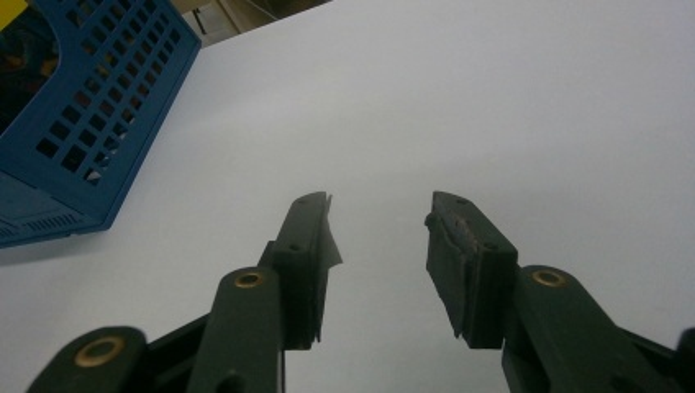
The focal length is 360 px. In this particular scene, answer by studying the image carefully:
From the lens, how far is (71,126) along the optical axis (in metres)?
0.27

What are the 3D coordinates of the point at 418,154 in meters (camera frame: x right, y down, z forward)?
(0.043, -0.025, 0.211)

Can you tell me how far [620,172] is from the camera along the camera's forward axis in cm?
16.2

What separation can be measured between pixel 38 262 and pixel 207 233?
178 mm

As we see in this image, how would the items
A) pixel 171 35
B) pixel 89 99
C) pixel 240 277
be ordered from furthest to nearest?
pixel 171 35 → pixel 89 99 → pixel 240 277

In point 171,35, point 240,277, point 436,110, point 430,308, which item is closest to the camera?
point 240,277

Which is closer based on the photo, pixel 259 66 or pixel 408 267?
pixel 408 267

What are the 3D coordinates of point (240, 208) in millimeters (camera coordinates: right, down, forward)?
(-73, 8, 242)

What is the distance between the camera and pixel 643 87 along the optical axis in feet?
0.60

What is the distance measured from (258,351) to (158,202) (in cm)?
26.7

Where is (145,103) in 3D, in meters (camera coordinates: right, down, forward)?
(-0.194, -0.089, 0.340)

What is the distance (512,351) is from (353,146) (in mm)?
180

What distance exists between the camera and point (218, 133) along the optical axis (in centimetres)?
30.4

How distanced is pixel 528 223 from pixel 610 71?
0.11 m

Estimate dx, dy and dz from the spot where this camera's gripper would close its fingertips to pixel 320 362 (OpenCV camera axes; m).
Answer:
(-0.021, 0.071, 0.053)

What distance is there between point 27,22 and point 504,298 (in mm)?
426

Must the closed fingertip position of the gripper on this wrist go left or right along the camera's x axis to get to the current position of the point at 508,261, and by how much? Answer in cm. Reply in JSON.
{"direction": "right", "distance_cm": 2.4}

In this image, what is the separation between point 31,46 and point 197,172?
0.19 metres

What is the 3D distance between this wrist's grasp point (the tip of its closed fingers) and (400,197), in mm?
90

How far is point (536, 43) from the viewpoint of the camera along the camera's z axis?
0.23 meters

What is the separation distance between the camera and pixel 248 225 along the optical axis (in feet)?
0.76

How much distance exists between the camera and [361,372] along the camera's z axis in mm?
156

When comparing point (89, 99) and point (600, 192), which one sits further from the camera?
point (89, 99)

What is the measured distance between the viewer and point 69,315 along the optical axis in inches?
9.75

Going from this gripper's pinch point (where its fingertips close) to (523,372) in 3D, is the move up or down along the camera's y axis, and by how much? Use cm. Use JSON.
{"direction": "down", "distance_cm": 2.6}

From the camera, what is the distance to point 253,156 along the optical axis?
0.27 meters
